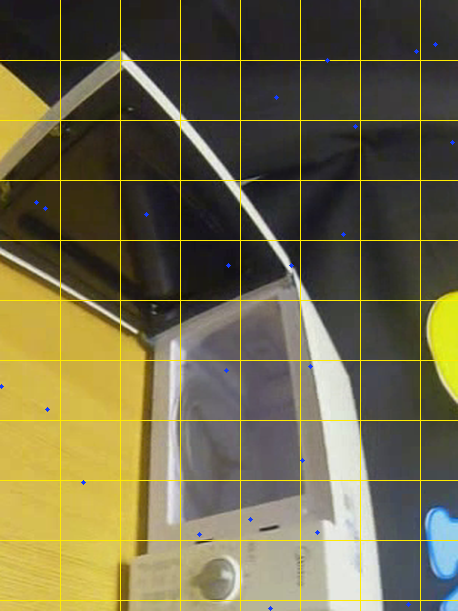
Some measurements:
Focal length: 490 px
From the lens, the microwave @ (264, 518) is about 41 centimetres away.
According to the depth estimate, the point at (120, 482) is 46 centimetres from the camera.
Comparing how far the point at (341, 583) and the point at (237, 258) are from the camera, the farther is the point at (237, 258).
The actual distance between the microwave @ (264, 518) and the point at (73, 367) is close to 27 centimetres.
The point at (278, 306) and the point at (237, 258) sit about 8 centimetres from each other.
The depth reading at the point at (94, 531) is 40 centimetres.
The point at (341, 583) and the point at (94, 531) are 27 centimetres apart.
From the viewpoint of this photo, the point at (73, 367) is 47 centimetres away.
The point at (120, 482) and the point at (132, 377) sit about 14 centimetres from each other.
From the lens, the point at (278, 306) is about 56 centimetres away.
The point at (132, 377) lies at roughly 57 centimetres from the camera.
